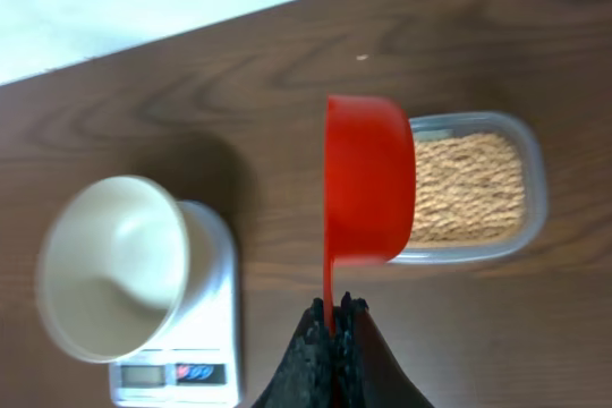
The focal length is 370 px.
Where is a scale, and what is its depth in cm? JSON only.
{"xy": [181, 373], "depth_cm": 38.8}
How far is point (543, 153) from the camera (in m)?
0.347
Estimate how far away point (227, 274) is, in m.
0.389
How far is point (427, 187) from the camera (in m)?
0.318
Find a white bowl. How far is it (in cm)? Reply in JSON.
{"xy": [116, 249], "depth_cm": 40.4}
